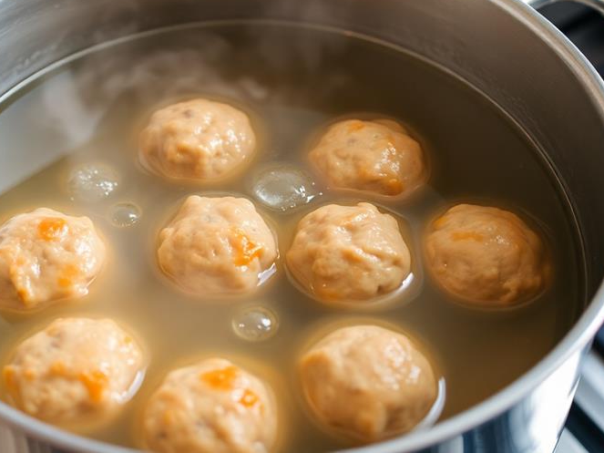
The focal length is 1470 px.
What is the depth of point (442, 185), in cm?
55.1
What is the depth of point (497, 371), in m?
0.492
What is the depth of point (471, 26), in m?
0.557
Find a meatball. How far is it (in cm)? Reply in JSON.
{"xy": [368, 383], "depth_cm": 47.1}
